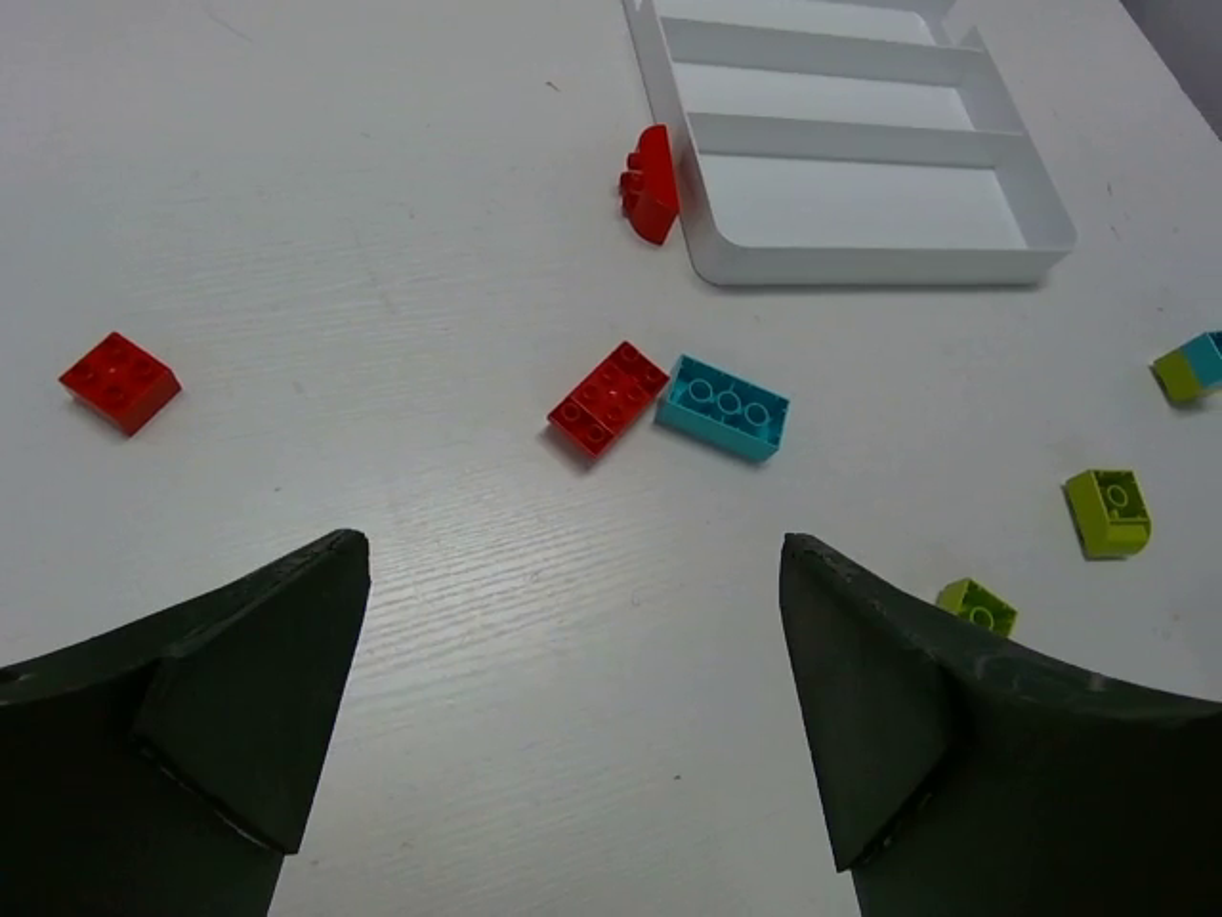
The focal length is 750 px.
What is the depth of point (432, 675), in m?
0.324
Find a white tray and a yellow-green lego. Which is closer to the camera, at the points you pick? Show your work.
White tray: at (854, 148), depth ≈ 50.5 cm
Yellow-green lego: at (1110, 511), depth ≈ 42.6 cm
Depths: 42.6 < 50.5
Answer: yellow-green lego
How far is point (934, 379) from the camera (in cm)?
45.8
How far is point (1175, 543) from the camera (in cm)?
45.4
